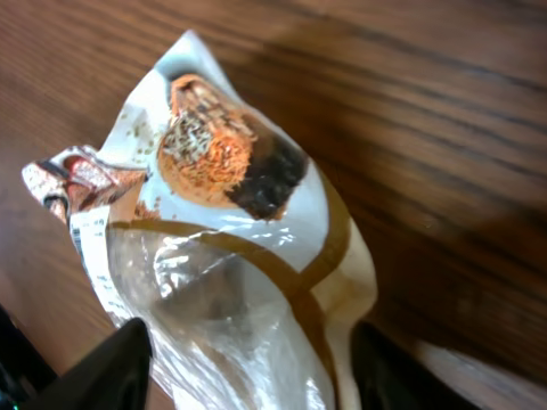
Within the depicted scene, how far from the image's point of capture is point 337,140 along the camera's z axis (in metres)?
0.09

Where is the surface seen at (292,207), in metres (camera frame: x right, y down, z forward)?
(0.004, 0.001, 0.087)

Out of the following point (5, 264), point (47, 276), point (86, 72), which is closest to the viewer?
point (86, 72)

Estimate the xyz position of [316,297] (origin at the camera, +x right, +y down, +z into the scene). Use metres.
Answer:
(0.010, 0.022, 0.090)

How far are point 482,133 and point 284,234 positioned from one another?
46mm

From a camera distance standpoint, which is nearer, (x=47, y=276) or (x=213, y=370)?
(x=213, y=370)

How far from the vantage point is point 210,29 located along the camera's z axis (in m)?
0.10

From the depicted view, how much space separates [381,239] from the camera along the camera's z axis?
93 millimetres

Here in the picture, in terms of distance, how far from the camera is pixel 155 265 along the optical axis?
0.321 ft

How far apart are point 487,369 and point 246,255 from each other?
6.3 cm

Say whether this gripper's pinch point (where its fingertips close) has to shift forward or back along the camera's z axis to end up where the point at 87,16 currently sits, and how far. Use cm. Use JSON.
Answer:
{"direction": "forward", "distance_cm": 3.6}

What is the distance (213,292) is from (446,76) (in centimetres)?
7.1

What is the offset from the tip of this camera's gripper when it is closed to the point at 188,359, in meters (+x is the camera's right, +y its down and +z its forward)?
(-0.020, 0.008, 0.005)

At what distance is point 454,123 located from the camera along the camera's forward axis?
0.07 metres

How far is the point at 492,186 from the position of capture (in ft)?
0.24

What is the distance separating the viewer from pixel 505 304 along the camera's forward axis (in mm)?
81

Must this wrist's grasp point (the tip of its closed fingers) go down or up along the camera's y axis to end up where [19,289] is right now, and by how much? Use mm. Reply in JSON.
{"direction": "down", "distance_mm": 40}

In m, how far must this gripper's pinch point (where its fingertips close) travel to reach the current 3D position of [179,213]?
0.04

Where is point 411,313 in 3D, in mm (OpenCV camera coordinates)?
(35, 28, 95)

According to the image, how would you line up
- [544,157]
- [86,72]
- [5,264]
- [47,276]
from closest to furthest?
[544,157] → [86,72] → [47,276] → [5,264]

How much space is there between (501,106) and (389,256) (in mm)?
42

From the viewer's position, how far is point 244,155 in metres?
0.09

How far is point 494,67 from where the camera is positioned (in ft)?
0.22

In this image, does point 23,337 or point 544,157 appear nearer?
point 544,157

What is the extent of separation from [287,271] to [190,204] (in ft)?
0.10

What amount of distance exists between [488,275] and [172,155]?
0.08 m
